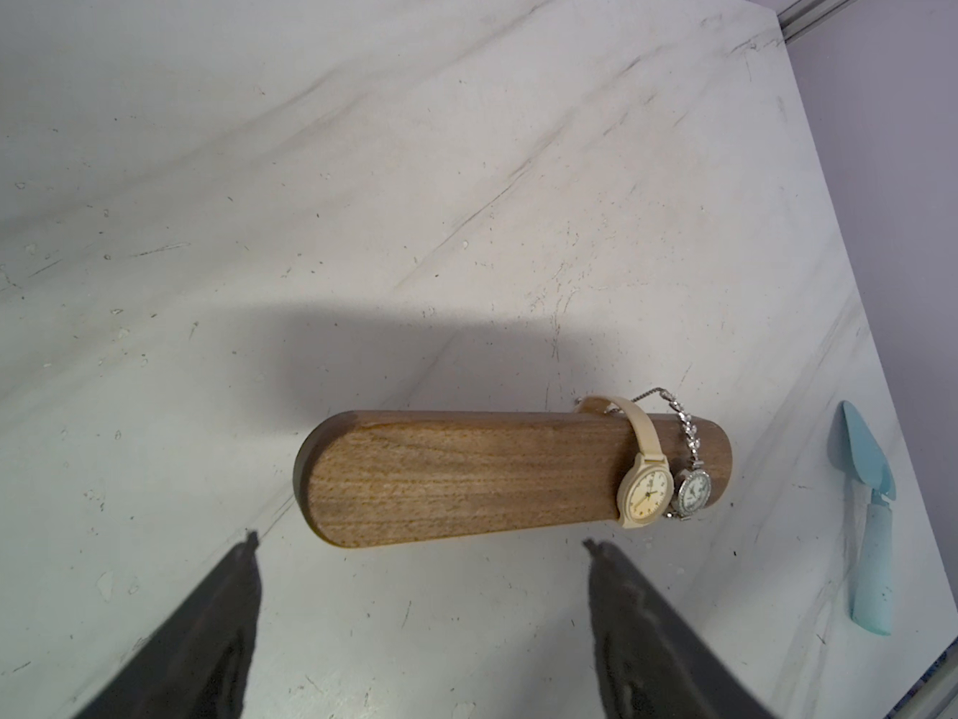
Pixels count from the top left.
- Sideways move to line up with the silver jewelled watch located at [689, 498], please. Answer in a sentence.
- The lateral offset of the silver jewelled watch located at [689, 498] from the gripper fingertips is 14.3cm right.
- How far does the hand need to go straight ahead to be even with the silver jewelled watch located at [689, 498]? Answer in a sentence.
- The gripper's remaining advance to be level with the silver jewelled watch located at [689, 498] is 12.9cm.
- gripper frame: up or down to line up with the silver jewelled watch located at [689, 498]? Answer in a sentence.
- For pointing at the silver jewelled watch located at [689, 498], the required vertical shift in the end effector's frame is down.
